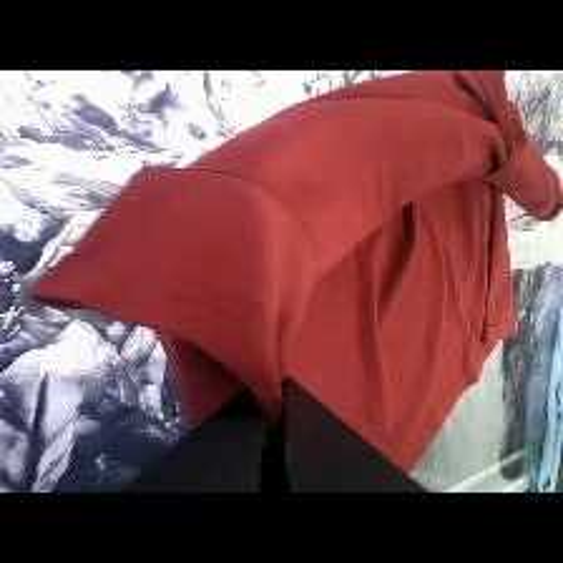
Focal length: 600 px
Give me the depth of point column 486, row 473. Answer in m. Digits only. 0.761
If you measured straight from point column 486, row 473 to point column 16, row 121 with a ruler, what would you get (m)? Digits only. 0.690
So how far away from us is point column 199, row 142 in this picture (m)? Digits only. 0.373
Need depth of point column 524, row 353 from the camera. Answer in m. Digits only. 0.789
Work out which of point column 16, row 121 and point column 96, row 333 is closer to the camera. point column 16, row 121
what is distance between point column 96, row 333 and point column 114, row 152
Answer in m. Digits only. 0.102
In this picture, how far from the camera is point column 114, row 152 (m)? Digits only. 0.333
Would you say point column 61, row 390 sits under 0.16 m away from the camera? No.
